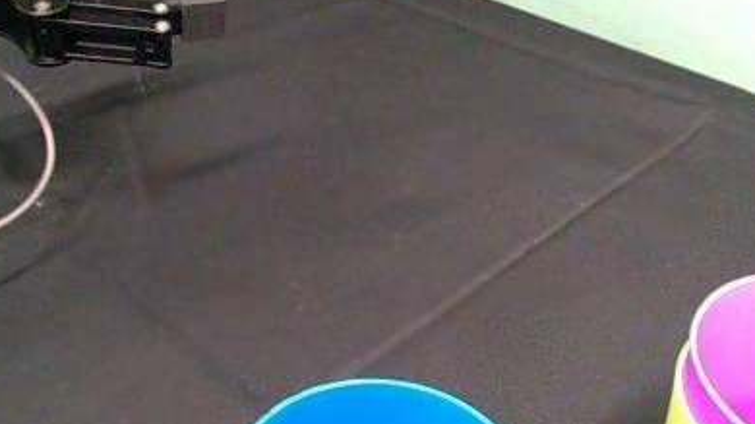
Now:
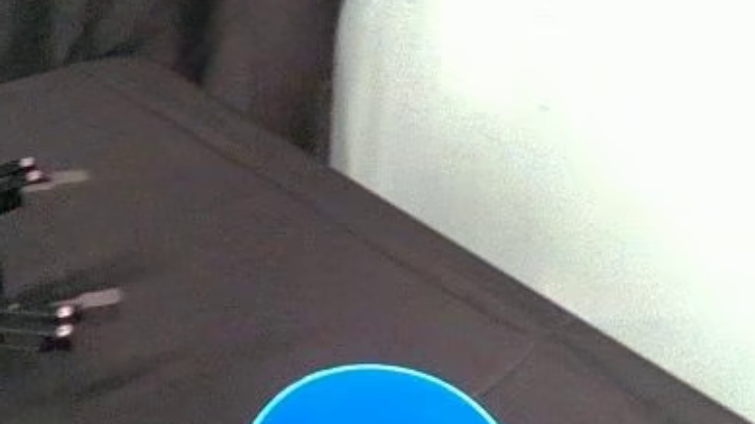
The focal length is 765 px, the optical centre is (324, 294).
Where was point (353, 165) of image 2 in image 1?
hidden
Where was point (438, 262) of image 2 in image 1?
[568, 51]
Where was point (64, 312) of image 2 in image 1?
[161, 9]
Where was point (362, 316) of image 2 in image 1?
[488, 100]
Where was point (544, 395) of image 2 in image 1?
[724, 165]
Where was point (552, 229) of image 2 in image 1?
hidden
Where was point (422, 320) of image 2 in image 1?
[560, 101]
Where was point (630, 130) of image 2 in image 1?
out of view
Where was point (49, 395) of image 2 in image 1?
[131, 180]
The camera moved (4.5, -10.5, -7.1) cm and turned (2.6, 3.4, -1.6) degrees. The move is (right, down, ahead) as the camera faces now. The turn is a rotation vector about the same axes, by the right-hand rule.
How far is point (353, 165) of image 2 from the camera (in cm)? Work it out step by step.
Same point in image 1: hidden, so can't triangulate
Depth by eye: about 109.9 cm
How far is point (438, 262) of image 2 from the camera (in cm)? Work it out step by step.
Same point in image 1: (568, 51)
Lens distortion: small
Corrected for the turn = (568, 51) rotated by (-2.6, -3.4, 1.6) degrees = (522, 99)
Shift in y = 99 - 262 = -163 px
Pixels from centre = 99 - 294 = -195 px
Depth = (focal length * move down - pixels from centre * move ahead) / shift = (765 * (-10.5) - (-195) * (-7.1)) / (-163) = (-8032.5 - 1384.5) / (-163) = -9417 / (-163) = 57.8 cm
